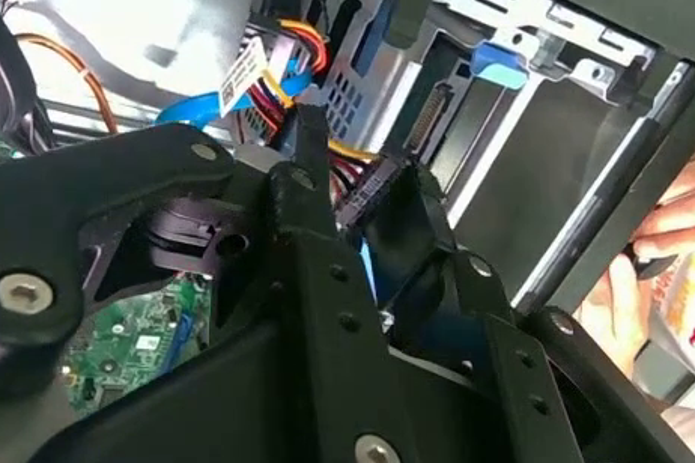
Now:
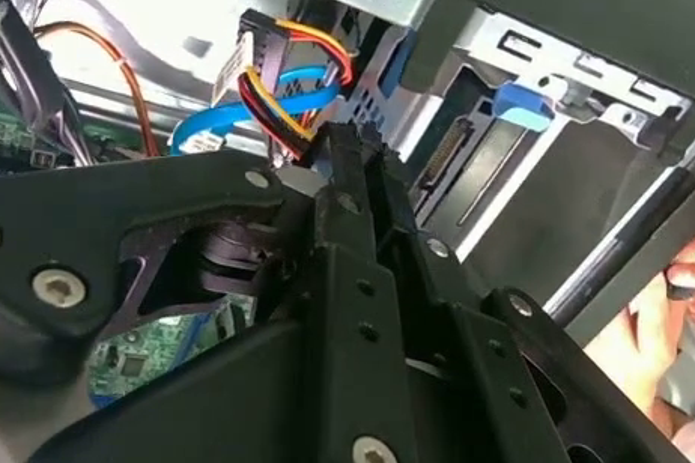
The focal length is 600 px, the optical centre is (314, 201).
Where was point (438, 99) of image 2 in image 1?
[417, 66]
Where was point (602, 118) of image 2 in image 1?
[573, 75]
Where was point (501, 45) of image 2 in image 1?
out of view
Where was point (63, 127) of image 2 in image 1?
[34, 133]
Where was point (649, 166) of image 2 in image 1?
[618, 123]
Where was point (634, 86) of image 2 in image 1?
[602, 36]
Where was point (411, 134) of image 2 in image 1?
[391, 107]
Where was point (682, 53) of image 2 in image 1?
out of view
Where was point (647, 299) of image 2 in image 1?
[618, 276]
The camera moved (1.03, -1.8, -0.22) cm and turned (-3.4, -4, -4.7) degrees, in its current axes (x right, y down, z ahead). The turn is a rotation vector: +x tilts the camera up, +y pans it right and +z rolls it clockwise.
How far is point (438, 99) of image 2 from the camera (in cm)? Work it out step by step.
In image 1: (417, 66)
Lens distortion: small
Corrected for the turn = (417, 66) rotated by (3.4, 4, 4.7) degrees = (475, 37)
Parallax in y = 37 - 99 = -62 px
Pixels from centre = 37 - 201 = -164 px
Depth = (focal length * move down - pixels from centre * move ahead) / parallax = (600 * (-1.8) - (-164) * (-0.22)) / (-62) = (-1080 - 36.08) / (-62) = -1116.08 / (-62) = 18.0 cm
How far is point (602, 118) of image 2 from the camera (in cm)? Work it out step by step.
In image 1: (573, 75)
Lens distortion: small
Corrected for the turn = (573, 75) rotated by (3.4, 4, 4.7) degrees = (640, 57)
Parallax in y = 57 - 118 = -61 px
Pixels from centre = 57 - 201 = -144 px
Depth = (focal length * move down - pixels from centre * move ahead) / parallax = (600 * (-1.8) - (-144) * (-0.22)) / (-61) = (-1080 - 31.68) / (-61) = -1111.68 / (-61) = 18.2 cm
